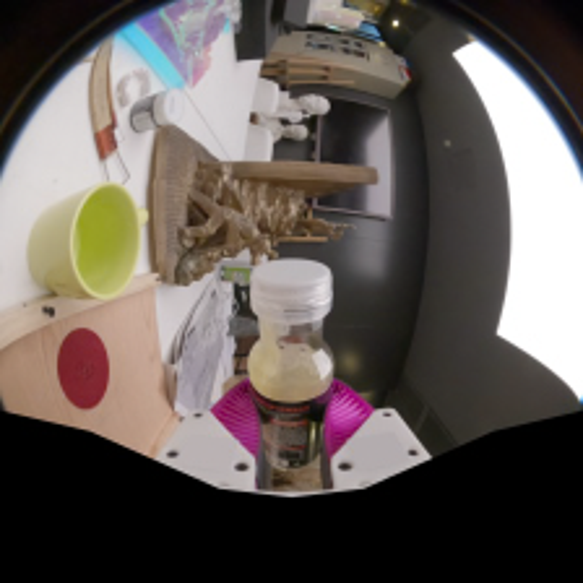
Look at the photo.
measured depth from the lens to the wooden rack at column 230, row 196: 0.4 m.
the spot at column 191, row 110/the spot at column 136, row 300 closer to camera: The spot at column 136, row 300.
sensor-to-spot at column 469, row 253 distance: 1.7 m.
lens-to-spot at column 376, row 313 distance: 2.6 m.
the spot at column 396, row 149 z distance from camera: 2.2 m.
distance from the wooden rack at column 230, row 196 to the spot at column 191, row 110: 0.2 m.
